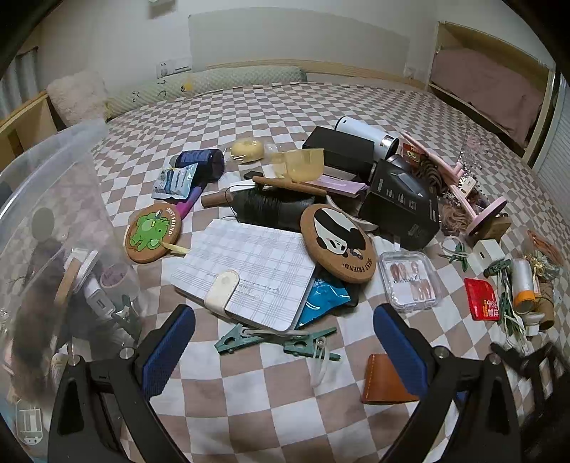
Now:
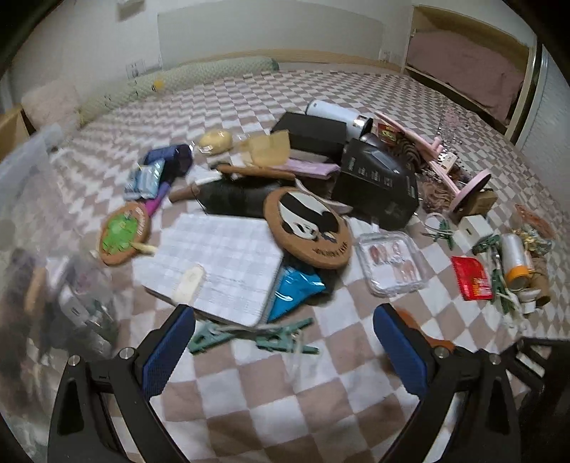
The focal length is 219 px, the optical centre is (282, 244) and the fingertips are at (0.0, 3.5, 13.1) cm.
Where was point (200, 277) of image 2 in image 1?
[234, 282]
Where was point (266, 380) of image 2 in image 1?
[289, 382]
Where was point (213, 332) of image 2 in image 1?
[243, 335]
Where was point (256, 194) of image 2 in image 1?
[289, 207]
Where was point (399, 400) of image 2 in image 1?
[407, 408]
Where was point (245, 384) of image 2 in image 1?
[269, 385]
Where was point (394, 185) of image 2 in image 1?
[417, 208]
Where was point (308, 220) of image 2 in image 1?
[339, 236]
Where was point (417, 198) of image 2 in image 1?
[438, 221]
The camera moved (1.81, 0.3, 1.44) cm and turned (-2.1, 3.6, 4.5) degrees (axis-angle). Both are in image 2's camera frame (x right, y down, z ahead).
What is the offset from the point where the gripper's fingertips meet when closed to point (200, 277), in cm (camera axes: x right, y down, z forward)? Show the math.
Same point in image 1: (234, 282)
Lens distortion: too large to triangulate
Estimated depth ~ 18.2 cm
Right of the camera ~ -7.2 cm
Down from the camera ~ 3.0 cm
From the fingertips = (right, down, depth) - fingertips = (-7.2, 3.0, 18.2) - (0.0, 3.5, 13.1) = (-7.2, -0.5, 5.1) cm
Between the fingers? no
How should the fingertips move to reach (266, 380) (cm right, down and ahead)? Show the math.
Same point in image 1: (289, 382)
Lens distortion: too large to triangulate
Estimated depth ~ 15.2 cm
Right of the camera ~ -1.3 cm
Down from the camera ~ 11.0 cm
From the fingertips = (right, down, depth) - fingertips = (-1.3, 11.0, 15.2) - (0.0, 3.5, 13.1) = (-1.3, 7.5, 2.1) cm
Between the fingers? no
